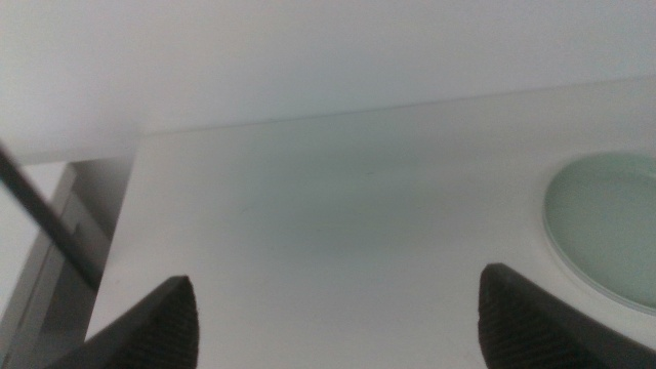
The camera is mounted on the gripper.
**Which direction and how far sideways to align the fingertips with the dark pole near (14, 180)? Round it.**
left 0.26 m

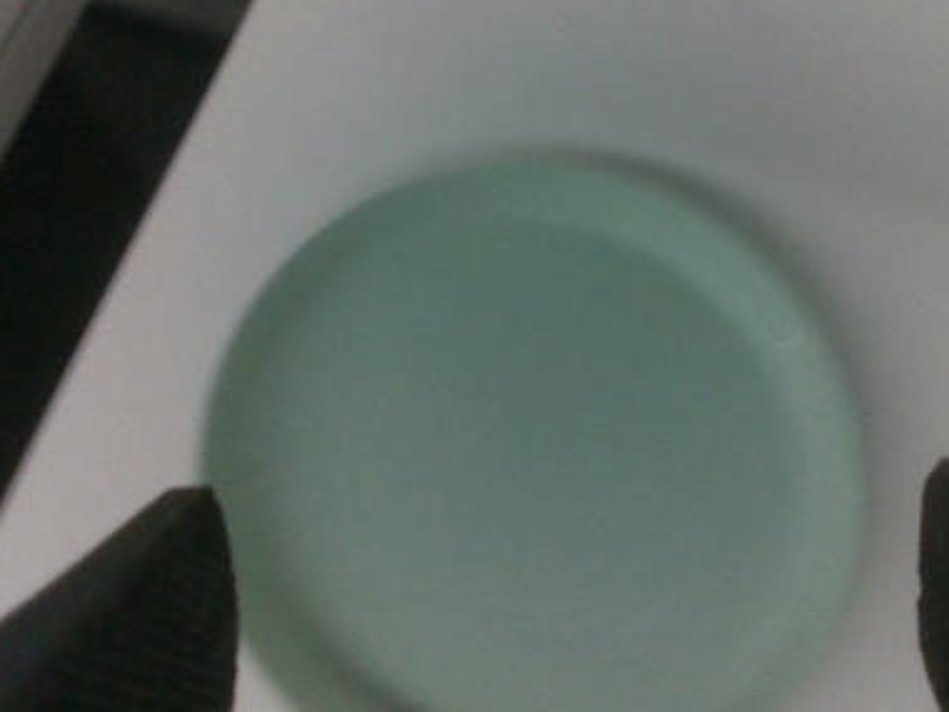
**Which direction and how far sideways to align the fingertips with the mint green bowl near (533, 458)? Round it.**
left 0.01 m

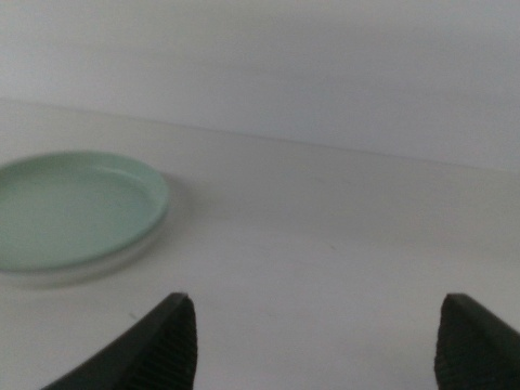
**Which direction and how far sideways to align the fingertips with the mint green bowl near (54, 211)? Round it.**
left 0.23 m

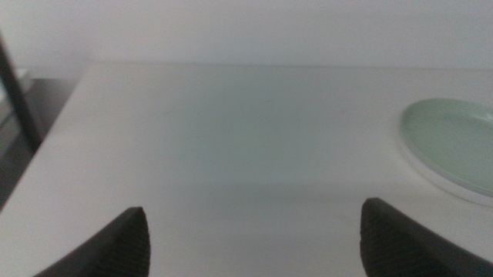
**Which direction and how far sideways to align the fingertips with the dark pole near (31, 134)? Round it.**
left 0.25 m

